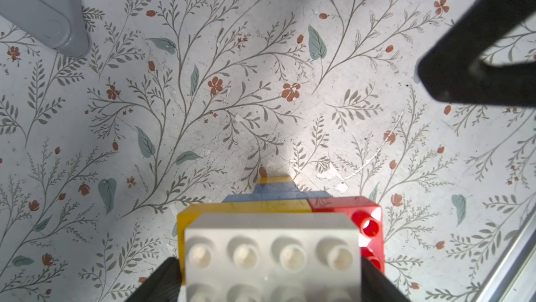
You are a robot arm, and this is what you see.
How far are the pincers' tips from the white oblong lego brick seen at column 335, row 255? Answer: Around 3.5cm, I'd say.
